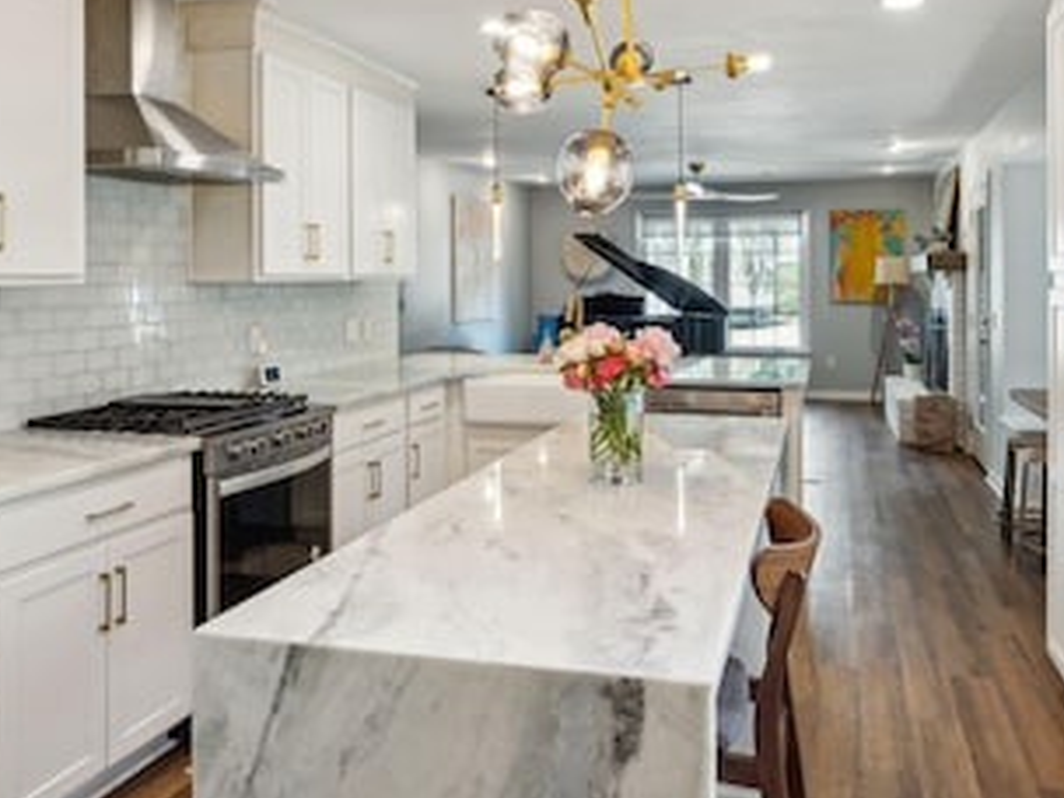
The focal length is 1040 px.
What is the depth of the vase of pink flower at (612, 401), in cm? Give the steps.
Edge pixels: (615, 327), (616, 484)
True size ~ 36.3 cm
Apparent size = sqrt((616 - 615)**2 + (484 - 327)**2) = 157 px
Depth = focal length * true size / apparent size = 1040 * 36.3 / 157 = 240.5 cm
